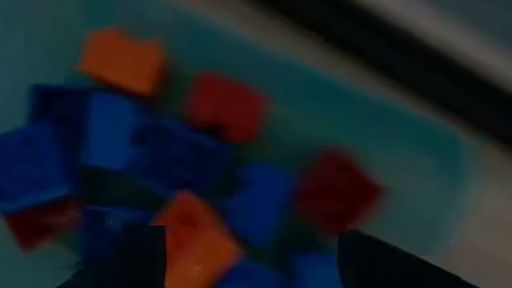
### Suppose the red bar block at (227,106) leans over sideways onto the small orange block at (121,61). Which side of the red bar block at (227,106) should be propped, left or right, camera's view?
Left.

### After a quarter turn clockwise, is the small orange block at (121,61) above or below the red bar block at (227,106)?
Above.

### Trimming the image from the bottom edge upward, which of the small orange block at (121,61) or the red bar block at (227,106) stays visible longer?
The small orange block.

